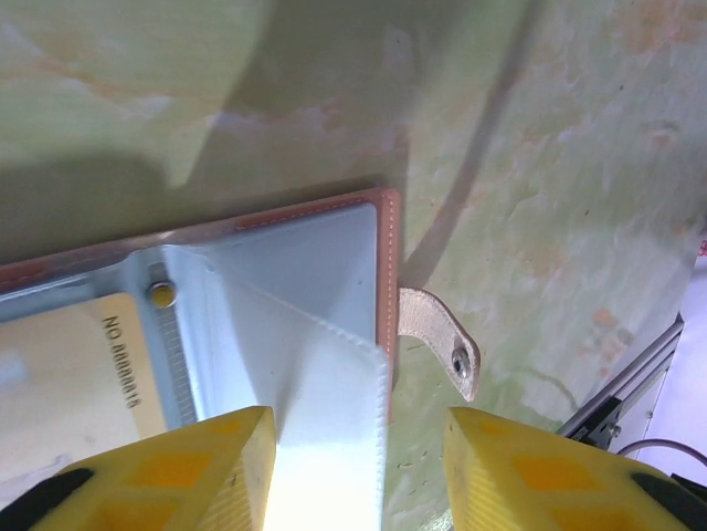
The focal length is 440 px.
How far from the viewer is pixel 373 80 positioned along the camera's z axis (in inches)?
5.24

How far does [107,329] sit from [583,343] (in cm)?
34.5

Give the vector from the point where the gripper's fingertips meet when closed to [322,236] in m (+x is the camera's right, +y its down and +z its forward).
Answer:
(-0.010, -0.038, 0.031)

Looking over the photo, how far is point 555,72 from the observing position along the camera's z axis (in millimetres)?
196

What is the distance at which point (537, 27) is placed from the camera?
0.580ft

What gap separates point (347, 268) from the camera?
0.135 metres

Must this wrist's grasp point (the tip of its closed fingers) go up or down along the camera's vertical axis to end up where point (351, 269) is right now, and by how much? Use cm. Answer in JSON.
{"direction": "up", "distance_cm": 2.8}

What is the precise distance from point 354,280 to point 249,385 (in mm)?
47

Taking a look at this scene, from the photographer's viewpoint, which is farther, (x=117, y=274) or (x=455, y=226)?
(x=455, y=226)

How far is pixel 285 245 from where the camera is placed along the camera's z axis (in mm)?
118

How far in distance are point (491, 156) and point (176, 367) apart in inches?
5.77

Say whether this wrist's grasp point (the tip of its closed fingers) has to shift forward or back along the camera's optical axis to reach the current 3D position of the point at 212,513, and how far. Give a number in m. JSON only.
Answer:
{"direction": "back", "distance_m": 0.034}

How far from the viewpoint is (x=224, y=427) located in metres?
0.080

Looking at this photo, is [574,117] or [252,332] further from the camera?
[574,117]

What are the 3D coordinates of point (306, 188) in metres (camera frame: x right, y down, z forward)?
(-0.014, -0.023, 0.130)

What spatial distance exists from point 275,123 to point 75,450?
0.093 metres

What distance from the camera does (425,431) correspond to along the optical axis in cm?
22.1

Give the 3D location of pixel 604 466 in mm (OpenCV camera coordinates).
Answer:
(38, 31, 66)

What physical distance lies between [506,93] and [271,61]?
109 millimetres

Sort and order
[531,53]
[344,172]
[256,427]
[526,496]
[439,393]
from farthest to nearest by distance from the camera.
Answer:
[439,393] → [531,53] → [344,172] → [256,427] → [526,496]

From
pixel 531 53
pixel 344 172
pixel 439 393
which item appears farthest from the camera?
pixel 439 393

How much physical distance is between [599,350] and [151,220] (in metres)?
0.385

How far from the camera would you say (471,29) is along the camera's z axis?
0.153m

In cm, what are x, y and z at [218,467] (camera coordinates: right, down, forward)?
(-2.1, 3.1, 6.6)

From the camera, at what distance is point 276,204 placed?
125 millimetres

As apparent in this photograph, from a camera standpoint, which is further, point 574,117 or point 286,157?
point 574,117

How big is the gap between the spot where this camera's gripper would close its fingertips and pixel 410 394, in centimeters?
11.3
